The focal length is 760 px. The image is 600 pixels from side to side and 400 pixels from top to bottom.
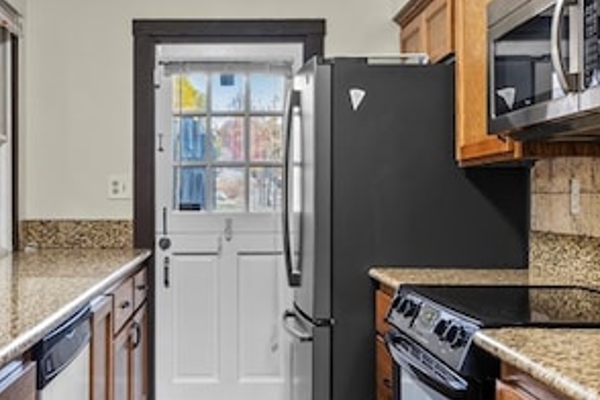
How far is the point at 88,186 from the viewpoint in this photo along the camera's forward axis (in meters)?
3.90

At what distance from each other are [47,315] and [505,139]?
1.57m

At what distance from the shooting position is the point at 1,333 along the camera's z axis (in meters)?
1.49

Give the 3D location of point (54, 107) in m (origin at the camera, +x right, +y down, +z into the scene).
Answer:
(-1.30, -0.49, 3.87)

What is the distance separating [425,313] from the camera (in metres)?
2.21

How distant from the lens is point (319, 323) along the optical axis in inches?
118

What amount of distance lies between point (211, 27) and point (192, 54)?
0.57ft

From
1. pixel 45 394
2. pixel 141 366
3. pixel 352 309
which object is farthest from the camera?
pixel 141 366

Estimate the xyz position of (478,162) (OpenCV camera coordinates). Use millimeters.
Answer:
(635, -138, 2851)

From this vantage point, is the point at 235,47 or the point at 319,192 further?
the point at 235,47

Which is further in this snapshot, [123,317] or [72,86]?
[72,86]

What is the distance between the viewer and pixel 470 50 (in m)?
2.91

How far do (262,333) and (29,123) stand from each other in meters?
1.66

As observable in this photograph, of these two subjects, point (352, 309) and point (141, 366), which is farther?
point (141, 366)

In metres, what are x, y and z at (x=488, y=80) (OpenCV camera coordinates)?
(0.58, -0.37, 2.45)

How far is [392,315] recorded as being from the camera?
2528 mm

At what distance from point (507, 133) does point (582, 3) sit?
62 centimetres

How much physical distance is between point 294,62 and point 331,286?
153cm

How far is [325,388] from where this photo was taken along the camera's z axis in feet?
9.83

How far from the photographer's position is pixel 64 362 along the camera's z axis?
1.87 meters

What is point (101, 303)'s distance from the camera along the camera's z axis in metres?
2.44

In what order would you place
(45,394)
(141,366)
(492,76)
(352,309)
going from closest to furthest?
(45,394) → (492,76) → (352,309) → (141,366)

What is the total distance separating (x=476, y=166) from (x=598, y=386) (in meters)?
1.80
